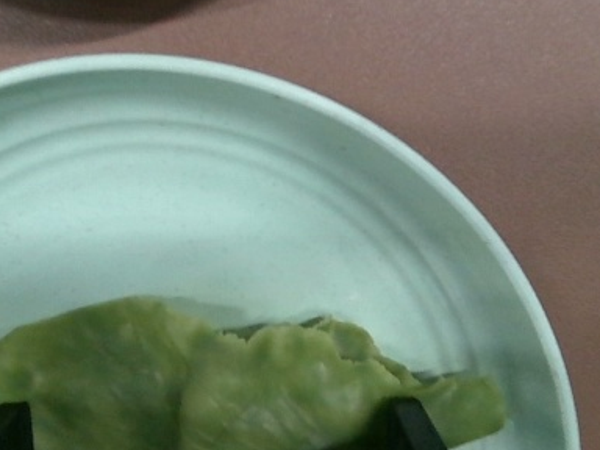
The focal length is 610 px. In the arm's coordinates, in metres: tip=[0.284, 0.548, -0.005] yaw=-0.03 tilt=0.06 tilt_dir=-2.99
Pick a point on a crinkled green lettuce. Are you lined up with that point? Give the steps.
Crinkled green lettuce: pixel (202, 413)
Going straight down, the gripper lands at: (212, 408)
Error right in the picture ≈ 0.002 m
Error up in the picture ≈ 0.013 m
Picture right, in the arm's axes = (cos(yaw), sin(yaw)) = (cos(-0.03), sin(-0.03)) = (1.000, -0.030)
Picture up, in the arm's axes = (-sin(yaw), cos(yaw)) = (0.030, 1.000)
Move = error right × picture right + error up × picture up = 0.002 × (1.000, -0.030) + 0.013 × (0.030, 1.000) = (0.002, 0.013) m
Target = tip + move = (0.284, 0.548) + (0.002, 0.013) = (0.286, 0.561) m
Length of the move = √(0.002² + 0.013²) = 0.013 m
Lined up (within 0.02 m)? 0.013 < 0.02, so yes
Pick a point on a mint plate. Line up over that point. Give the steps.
Mint plate: pixel (138, 147)
Going straight down, the gripper lands at: (212, 408)
Error right in the picture ≈ -0.014 m
Error up in the picture ≈ 0.072 m
Picture right, in the arm's axes = (cos(yaw), sin(yaw)) = (cos(-0.03), sin(-0.03)) = (1.000, -0.030)
Picture up, in the arm's axes = (-sin(yaw), cos(yaw)) = (0.030, 1.000)
Move = error right × picture right + error up × picture up = -0.014 × (1.000, -0.030) + 0.072 × (0.030, 1.000) = (-0.012, 0.072) m
Target = tip + move = (0.284, 0.548) + (-0.012, 0.072) = (0.272, 0.620) m
Length of the move = √((-0.012)² + 0.072²) = 0.073 m
Lined up already (within 0.02 m)? 0.073 ≥ 0.02, so no
